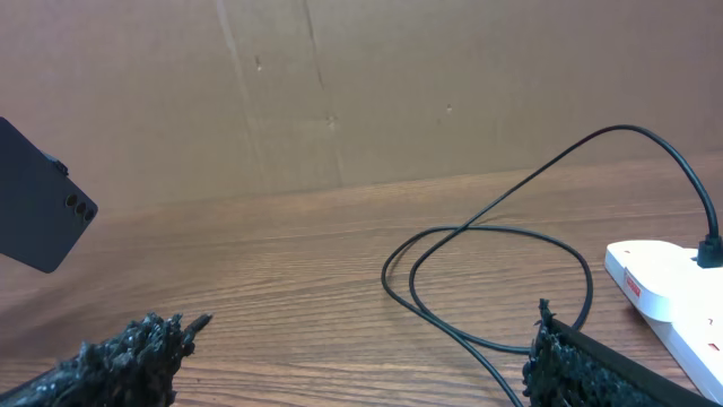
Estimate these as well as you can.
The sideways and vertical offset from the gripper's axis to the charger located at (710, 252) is 25cm right and 7cm down.
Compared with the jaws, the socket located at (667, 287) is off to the right.
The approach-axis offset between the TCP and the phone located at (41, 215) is 20cm.
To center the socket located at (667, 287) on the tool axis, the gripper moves 22cm right and 9cm down.
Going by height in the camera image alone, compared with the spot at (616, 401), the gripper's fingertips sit higher.
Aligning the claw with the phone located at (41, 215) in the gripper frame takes 27cm left and 7cm down.
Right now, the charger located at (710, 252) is 29cm from the gripper tips.
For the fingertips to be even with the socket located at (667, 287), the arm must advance 14cm.
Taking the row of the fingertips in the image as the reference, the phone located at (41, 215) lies above it.
